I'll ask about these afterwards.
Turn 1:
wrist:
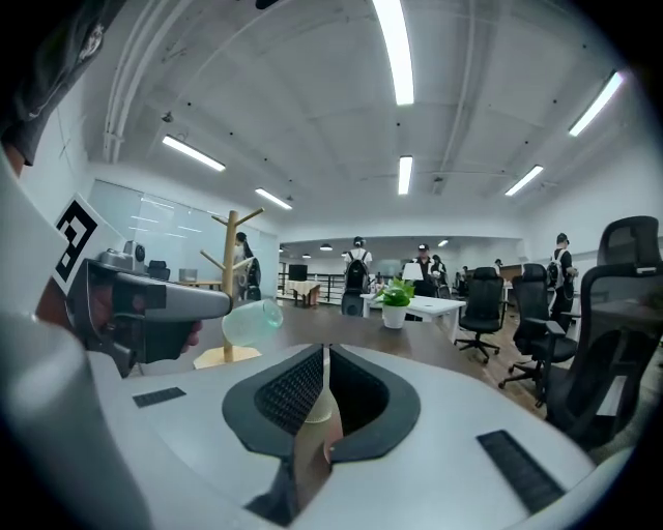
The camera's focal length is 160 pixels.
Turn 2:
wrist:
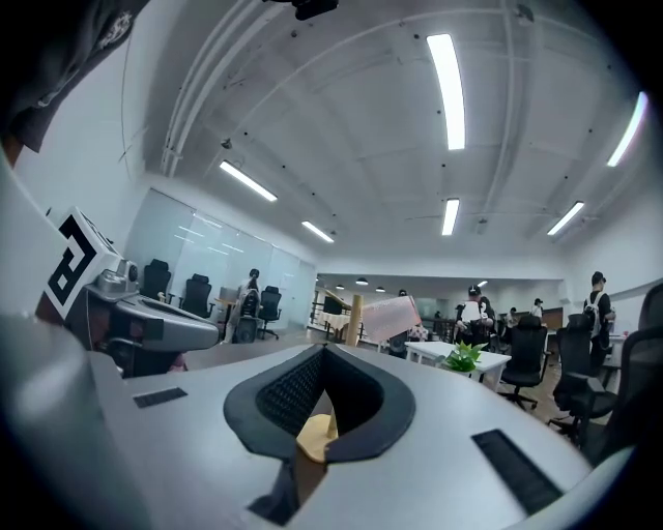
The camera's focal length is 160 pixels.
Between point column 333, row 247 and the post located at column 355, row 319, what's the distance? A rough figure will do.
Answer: 5.6 m
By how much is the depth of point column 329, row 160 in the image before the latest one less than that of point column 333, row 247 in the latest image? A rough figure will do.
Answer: 2.5 m
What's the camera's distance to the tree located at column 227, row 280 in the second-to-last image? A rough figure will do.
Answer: 0.3 m
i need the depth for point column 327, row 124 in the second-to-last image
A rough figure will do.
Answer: 2.3 m
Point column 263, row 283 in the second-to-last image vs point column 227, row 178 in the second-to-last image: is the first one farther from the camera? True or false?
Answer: true
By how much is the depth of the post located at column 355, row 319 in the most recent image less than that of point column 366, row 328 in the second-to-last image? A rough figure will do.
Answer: 0.3 m
